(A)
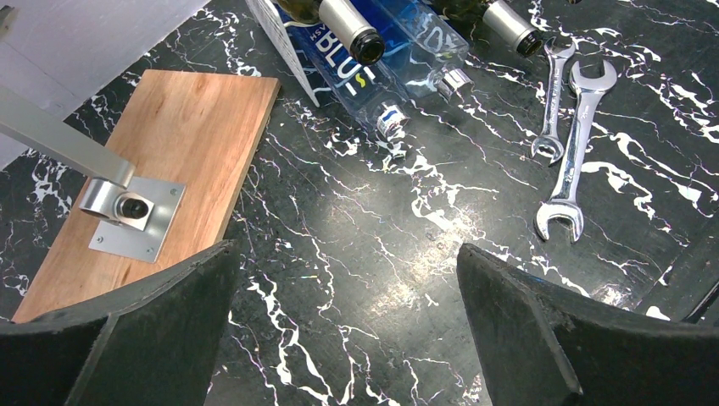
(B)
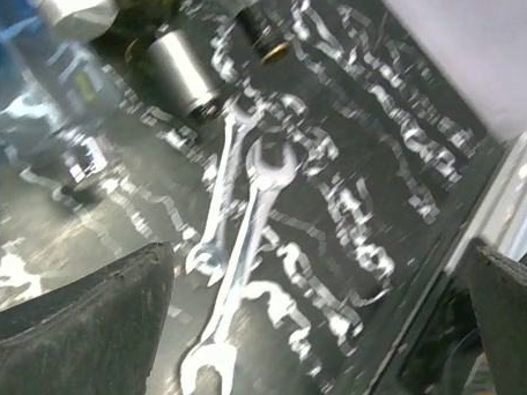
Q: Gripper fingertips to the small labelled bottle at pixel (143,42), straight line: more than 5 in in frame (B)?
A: yep
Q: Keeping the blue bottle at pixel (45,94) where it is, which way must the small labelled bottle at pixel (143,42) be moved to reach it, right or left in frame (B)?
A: left
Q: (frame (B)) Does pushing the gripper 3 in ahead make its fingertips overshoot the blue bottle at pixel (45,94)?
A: nope
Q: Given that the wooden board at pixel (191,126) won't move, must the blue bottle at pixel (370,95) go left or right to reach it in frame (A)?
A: left
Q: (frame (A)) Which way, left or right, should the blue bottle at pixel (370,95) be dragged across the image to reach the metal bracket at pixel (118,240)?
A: left
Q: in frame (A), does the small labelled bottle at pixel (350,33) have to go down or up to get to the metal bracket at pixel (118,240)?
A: down
